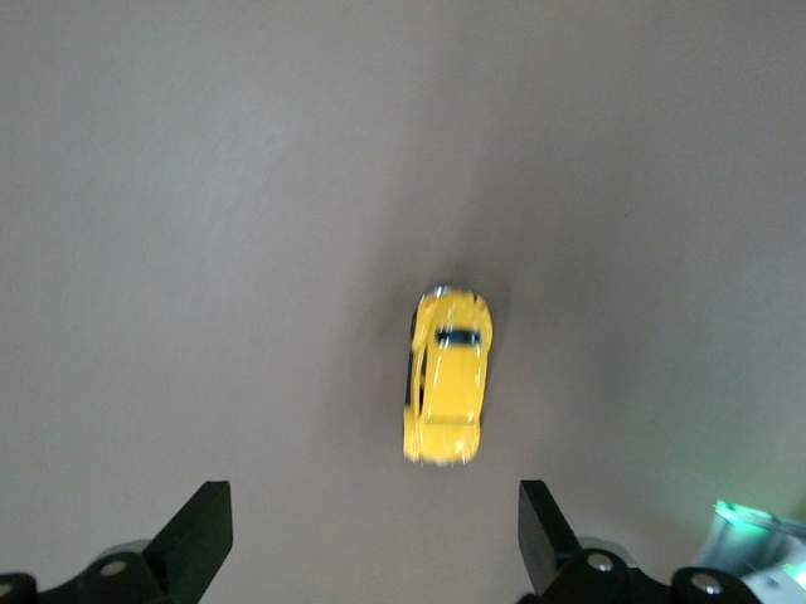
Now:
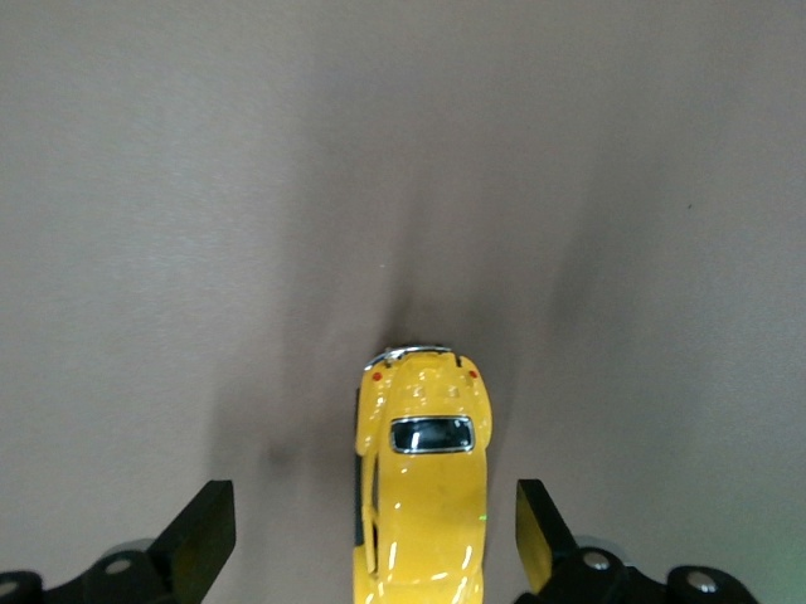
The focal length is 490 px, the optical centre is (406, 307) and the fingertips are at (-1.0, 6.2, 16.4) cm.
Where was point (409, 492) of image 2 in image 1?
[442, 371]
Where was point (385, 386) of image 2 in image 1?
[432, 309]
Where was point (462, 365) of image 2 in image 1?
[478, 301]
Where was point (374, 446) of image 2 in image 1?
[424, 342]
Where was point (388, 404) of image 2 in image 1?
[433, 320]
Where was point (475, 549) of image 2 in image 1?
[475, 412]
